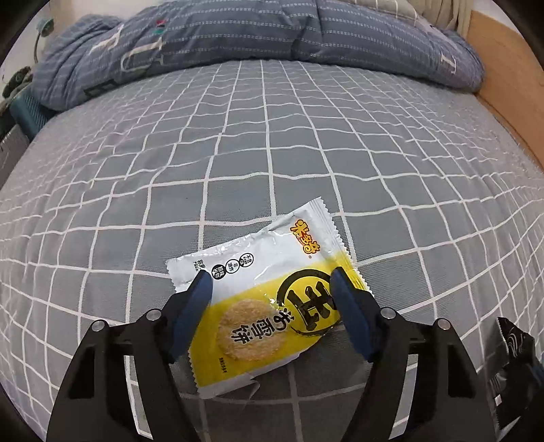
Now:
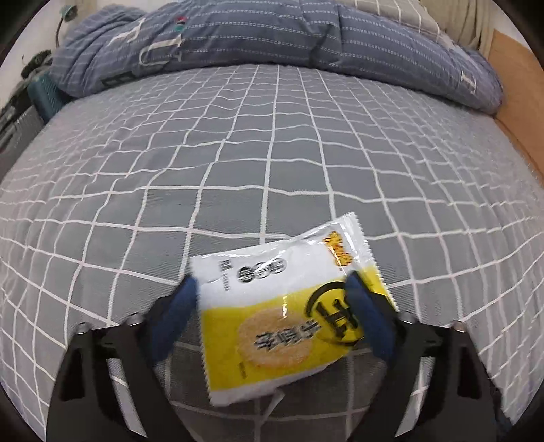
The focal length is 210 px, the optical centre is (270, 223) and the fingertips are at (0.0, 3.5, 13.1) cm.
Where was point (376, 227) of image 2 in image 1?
[377, 203]
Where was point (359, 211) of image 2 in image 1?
[360, 189]
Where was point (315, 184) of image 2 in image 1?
[315, 167]
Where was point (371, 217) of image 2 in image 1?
[372, 194]
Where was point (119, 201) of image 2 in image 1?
[122, 203]
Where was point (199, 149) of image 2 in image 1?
[197, 144]
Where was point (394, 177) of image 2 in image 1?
[388, 156]
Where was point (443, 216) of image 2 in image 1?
[437, 188]
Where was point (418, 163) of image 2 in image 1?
[407, 141]
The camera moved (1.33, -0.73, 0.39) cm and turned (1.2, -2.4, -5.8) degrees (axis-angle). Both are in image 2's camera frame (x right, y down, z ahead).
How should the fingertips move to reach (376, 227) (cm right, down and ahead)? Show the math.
In image 1: (377, 203)
Lens distortion: too large to triangulate
Estimated depth ~ 13.8 cm
Right of the camera ~ 7.7 cm
Down from the camera ~ 0.3 cm
Offset = (right, down, depth) - fingertips = (7.7, 0.3, 13.8) - (0.0, 3.5, 13.1) = (7.7, -3.2, 0.7) cm
Would closing now pinch that exact spot? no
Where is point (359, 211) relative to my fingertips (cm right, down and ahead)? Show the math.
In image 1: (360, 189)
Lens distortion: too large to triangulate
Estimated depth ~ 14.6 cm
Right of the camera ~ 6.6 cm
Down from the camera ~ -0.9 cm
Offset = (right, down, depth) - fingertips = (6.6, -0.9, 14.6) - (0.0, 3.5, 13.1) = (6.6, -4.4, 1.5) cm
Would closing now pinch that exact spot? no
